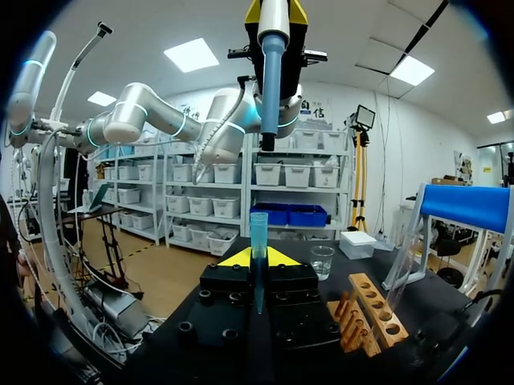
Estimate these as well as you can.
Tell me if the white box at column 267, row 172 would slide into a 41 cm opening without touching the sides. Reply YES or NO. YES
